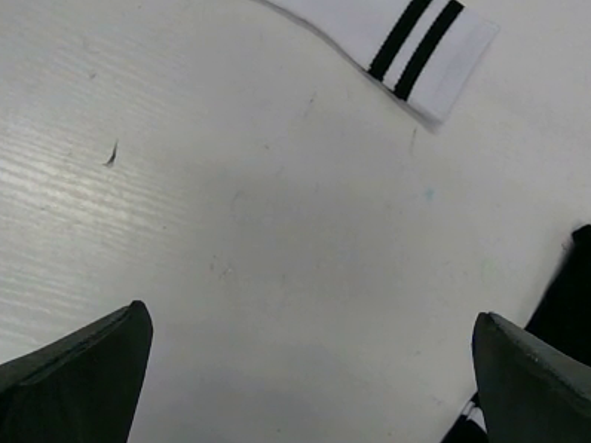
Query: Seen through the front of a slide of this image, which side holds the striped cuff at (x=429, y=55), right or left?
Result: right
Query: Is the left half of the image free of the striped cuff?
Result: yes
